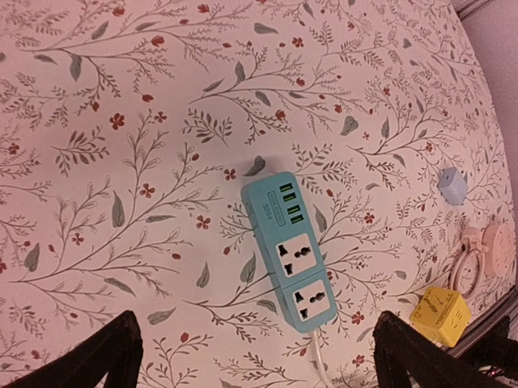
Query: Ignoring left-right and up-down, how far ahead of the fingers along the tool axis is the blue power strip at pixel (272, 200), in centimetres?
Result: 16.2 cm
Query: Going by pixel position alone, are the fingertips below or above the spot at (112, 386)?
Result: above
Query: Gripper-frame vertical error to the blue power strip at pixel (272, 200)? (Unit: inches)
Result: 1.1 in down
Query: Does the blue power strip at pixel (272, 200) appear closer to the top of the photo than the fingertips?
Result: yes
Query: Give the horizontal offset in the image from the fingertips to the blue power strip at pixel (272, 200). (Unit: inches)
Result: 0.5 in to the right
